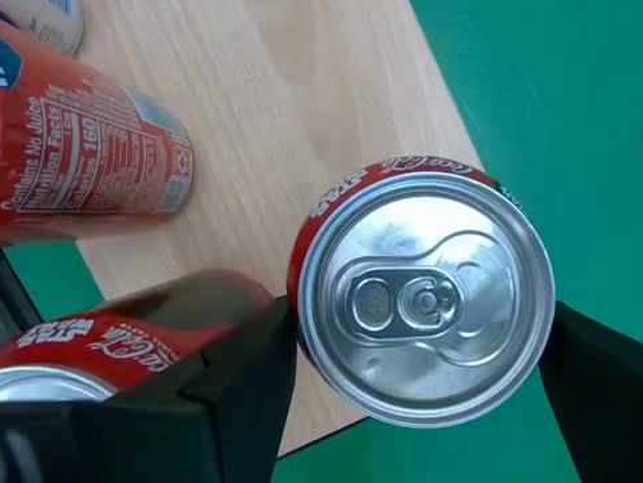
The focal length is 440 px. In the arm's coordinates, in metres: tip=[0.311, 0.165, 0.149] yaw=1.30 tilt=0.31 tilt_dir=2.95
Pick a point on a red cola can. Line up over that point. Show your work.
Red cola can: at (422, 309)
Spot straight below the gripper: (416, 318)
Gap right in the picture ≈ 0.001 m
Gap up in the picture ≈ 0.005 m
Picture right, in the arm's axes = (cos(yaw), sin(yaw)) = (cos(1.30), sin(1.30)) = (0.267, 0.964)
Picture up, in the arm's axes = (-sin(yaw), cos(yaw)) = (-0.964, 0.267)
Move = gap right × picture right + gap up × picture up = 0.001 × (0.267, 0.964) + 0.005 × (-0.964, 0.267) = (-0.005, 0.002) m
New position = tip + move = (0.311, 0.165) + (-0.005, 0.002) = (0.306, 0.167) m
Length of the move = √((-0.005)² + 0.002²) = 0.005 m
Lined up before the move (within 0.02 m)? 0.005 < 0.02, so yes
